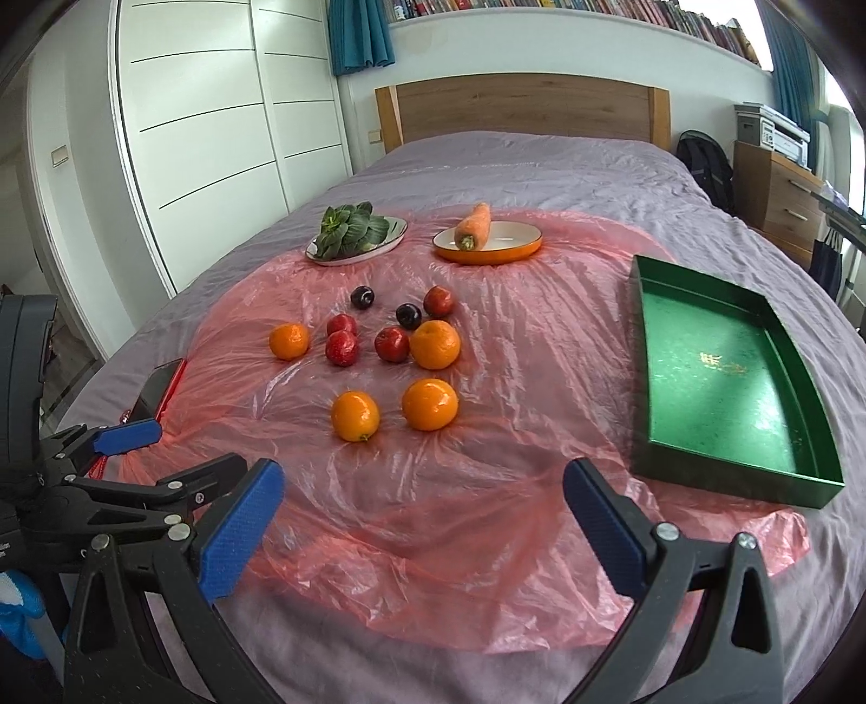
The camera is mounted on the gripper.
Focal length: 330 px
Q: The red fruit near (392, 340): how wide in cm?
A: About 3.2 cm.
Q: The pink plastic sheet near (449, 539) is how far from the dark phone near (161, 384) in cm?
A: About 41.9 cm.
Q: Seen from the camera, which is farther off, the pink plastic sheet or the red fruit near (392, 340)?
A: The red fruit.
